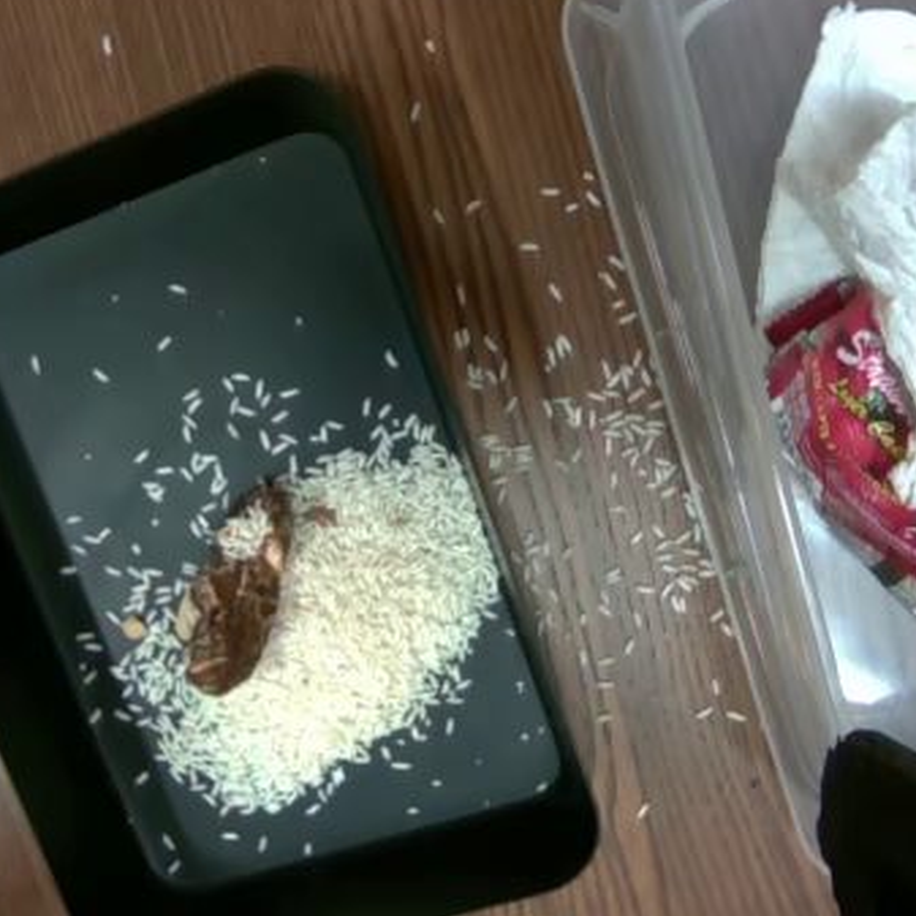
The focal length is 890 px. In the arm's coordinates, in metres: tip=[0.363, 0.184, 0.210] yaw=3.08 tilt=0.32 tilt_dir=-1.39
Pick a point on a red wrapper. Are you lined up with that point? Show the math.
Red wrapper: pixel (841, 395)
Spot straight below the gripper: (452, 465)
Error right in the image ≈ 0.120 m
Error up in the image ≈ 0.028 m
Image right, in the arm's axes = (cos(yaw), sin(yaw)) = (cos(3.08), sin(3.08)) = (-0.998, 0.062)
Image up, in the arm's axes = (-sin(yaw), cos(yaw)) = (-0.062, -0.998)
Move = error right * image right + error up * image up = 0.120 * (-0.998, 0.062) + 0.028 * (-0.062, -0.998) = (-0.121, -0.021) m
Target = tip + move = (0.363, 0.184) + (-0.121, -0.021) = (0.242, 0.163) m
Distance to move = sqrt((-0.121)^2 + (-0.021)^2) = 0.123 m
Lined up (within 0.02 m)? 0.123 >= 0.02, so no
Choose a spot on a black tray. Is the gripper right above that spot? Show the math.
Black tray: pixel (224, 205)
Spot straight below the gripper: (452, 465)
Error right in the image ≈ -0.079 m
Error up in the image ≈ 0.087 m
Image right, in the arm's axes = (cos(yaw), sin(yaw)) = (cos(3.08), sin(3.08)) = (-0.998, 0.062)
Image up, in the arm's axes = (-sin(yaw), cos(yaw)) = (-0.062, -0.998)
Move = error right * image right + error up * image up = -0.079 * (-0.998, 0.062) + 0.087 * (-0.062, -0.998) = (0.073, -0.092) m
Target = tip + move = (0.363, 0.184) + (0.073, -0.092) = (0.436, 0.092) m
Distance to move = sqrt(0.073^2 + (-0.092)^2) = 0.117 m
Lined up (within 0.02 m)? 0.117 >= 0.02, so no
